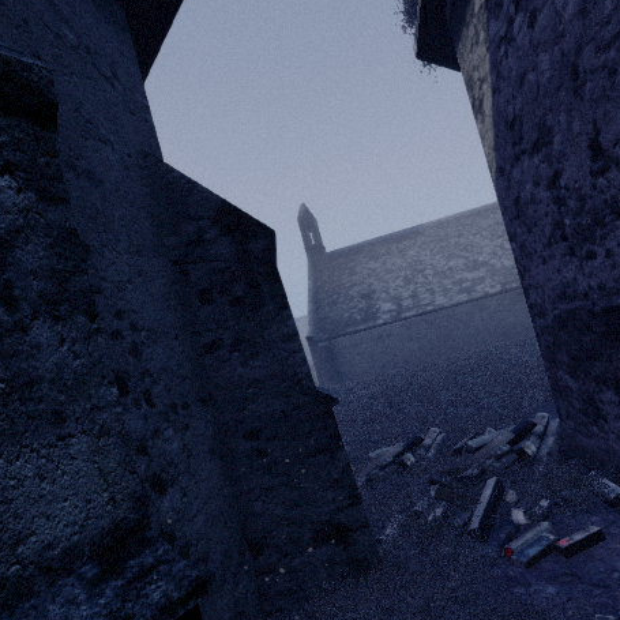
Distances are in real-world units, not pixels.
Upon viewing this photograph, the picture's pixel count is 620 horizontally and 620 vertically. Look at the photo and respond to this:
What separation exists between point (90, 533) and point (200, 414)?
2799mm

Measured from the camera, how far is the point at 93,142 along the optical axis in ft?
12.3

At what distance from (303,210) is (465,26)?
89.4ft

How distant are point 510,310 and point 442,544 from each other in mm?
22408

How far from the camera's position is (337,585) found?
4.08m

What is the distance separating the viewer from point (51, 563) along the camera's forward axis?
128 centimetres

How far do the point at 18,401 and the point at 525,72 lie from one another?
553cm

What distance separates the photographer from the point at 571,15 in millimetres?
3677

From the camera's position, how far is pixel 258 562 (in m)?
4.30

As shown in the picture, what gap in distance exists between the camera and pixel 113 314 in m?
3.33

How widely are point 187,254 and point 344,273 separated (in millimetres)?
26501

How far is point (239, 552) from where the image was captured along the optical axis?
408 cm

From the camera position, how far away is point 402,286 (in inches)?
1087

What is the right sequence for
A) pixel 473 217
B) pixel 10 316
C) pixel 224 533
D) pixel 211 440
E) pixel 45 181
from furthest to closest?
pixel 473 217
pixel 211 440
pixel 224 533
pixel 45 181
pixel 10 316

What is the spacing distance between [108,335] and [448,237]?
1154 inches

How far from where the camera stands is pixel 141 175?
14.4 ft

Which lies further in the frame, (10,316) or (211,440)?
(211,440)

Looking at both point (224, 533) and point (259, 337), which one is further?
point (259, 337)

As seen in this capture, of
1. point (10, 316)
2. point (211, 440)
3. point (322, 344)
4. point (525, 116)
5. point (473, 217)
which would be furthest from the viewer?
point (473, 217)

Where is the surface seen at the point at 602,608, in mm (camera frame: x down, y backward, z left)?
(2562, -3532, -2514)

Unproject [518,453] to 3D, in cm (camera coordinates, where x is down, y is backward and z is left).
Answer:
(213, -624, -309)

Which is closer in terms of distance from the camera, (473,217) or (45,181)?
(45,181)

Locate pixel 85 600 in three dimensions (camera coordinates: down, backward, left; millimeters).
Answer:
(836, -1240, 643)
